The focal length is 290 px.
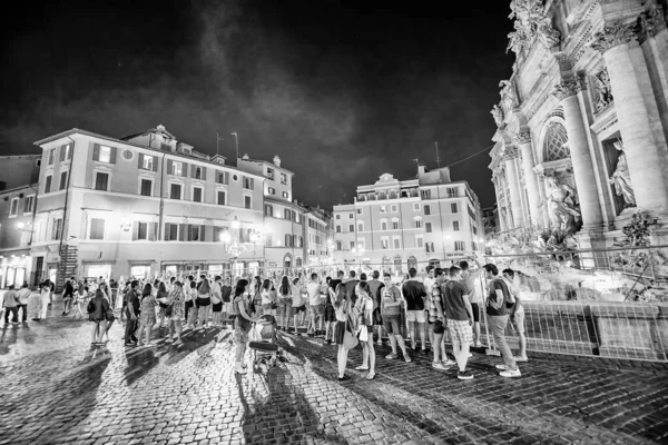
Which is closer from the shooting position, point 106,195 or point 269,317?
point 269,317

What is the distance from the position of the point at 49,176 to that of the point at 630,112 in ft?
129

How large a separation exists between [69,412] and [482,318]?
963 centimetres

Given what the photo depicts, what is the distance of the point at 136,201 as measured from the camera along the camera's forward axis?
88.3 ft

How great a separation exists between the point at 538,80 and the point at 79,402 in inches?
950

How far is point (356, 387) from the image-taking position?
5.30 metres

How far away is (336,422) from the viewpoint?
4.15m

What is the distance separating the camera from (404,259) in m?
49.9

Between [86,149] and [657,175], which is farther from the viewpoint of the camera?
[86,149]

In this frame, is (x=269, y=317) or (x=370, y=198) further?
(x=370, y=198)

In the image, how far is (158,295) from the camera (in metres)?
10.0

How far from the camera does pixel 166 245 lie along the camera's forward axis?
91.1 feet

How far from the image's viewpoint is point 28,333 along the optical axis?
37.3 feet

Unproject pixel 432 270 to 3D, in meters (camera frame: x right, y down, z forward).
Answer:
(2.88, 1.42, 8.42)

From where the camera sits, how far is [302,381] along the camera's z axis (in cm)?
576

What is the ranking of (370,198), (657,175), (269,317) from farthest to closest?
(370,198)
(657,175)
(269,317)

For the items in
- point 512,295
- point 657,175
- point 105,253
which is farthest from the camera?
point 105,253

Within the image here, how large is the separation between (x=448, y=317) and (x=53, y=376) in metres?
8.89

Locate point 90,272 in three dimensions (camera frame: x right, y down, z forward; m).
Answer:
(-20.07, 4.09, 23.78)

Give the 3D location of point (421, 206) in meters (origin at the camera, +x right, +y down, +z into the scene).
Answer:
(15.47, -2.86, 51.03)

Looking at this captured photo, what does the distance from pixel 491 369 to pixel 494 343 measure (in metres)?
0.82

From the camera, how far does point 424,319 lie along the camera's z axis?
7.25 metres

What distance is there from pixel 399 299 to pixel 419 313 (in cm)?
64
